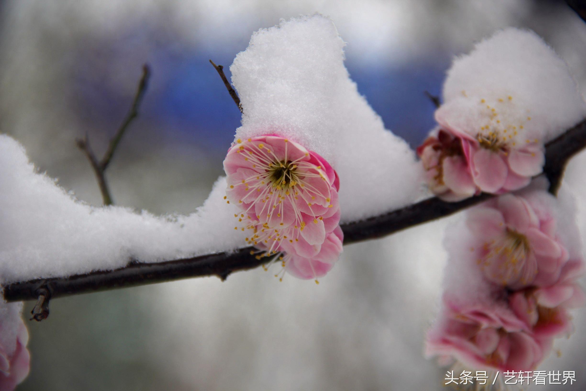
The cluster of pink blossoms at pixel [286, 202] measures 2.5 centimetres across.
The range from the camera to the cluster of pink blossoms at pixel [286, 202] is 6.8 centimetres.
